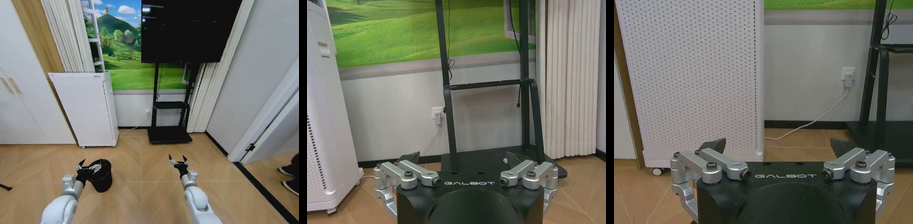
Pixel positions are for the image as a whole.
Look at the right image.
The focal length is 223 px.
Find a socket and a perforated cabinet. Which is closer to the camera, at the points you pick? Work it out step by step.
Socket: at (849, 75), depth ≈ 139.7 cm
Perforated cabinet: at (687, 54), depth ≈ 88.3 cm
Depths: 88.3 < 139.7
Closer to the camera: perforated cabinet
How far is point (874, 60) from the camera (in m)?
1.246
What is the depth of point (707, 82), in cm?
91.6
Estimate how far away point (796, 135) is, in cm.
146.0
